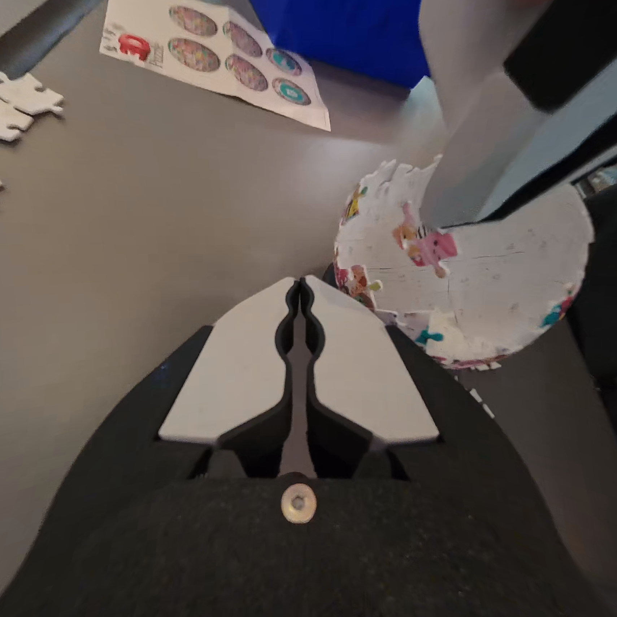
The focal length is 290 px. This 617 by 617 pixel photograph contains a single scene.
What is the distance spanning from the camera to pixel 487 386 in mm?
258

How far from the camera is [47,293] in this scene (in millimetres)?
141

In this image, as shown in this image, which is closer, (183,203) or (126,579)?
(126,579)

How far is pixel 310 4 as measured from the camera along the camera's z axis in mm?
305

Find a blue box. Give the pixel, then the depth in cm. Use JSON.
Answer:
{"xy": [331, 11], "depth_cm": 31.8}

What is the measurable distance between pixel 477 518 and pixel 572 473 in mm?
309

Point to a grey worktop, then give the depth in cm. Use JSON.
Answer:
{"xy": [144, 254], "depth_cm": 16.9}

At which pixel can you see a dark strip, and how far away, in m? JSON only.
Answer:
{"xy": [31, 37], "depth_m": 0.194}

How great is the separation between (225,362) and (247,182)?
190mm

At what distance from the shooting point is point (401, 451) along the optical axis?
6.2 cm

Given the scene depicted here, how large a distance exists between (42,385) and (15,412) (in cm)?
1.3

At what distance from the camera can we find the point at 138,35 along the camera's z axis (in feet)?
0.793

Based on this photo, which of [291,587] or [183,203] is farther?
[183,203]

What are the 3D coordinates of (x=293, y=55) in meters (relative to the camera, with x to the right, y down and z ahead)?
(-0.019, -0.313, 0.350)

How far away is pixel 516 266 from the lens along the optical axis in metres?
0.147

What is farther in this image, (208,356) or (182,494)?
(208,356)

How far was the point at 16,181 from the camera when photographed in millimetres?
153

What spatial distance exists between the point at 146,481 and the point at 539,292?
166 millimetres

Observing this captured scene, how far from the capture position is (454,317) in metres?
0.143

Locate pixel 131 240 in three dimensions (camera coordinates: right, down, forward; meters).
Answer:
(-0.105, -0.040, 0.169)
